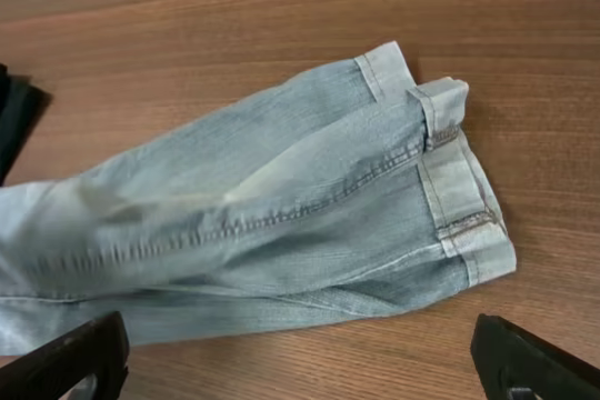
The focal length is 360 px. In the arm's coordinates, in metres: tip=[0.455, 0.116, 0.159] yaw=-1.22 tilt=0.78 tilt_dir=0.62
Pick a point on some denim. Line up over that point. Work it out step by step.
Denim: at (302, 215)
Where the gripper would land: (369, 322)
Offset right in the image ≈ -0.041 m
Offset up in the image ≈ 0.071 m
Image right, in the arm's axes = (cos(yaw), sin(yaw)) = (cos(-1.22), sin(-1.22)) = (0.344, -0.939)
Image up, in the arm's axes = (-sin(yaw), cos(yaw)) = (0.939, 0.344)
Move = offset right * image right + offset up * image up = -0.041 * (0.344, -0.939) + 0.071 * (0.939, 0.344) = (0.053, 0.063) m
Target = tip + move = (0.455, 0.116) + (0.053, 0.063) = (0.508, 0.179) m
Length of the move = sqrt(0.053^2 + 0.063^2) = 0.082 m
Lined up before moving (within 0.02 m)? 0.082 >= 0.02, so no
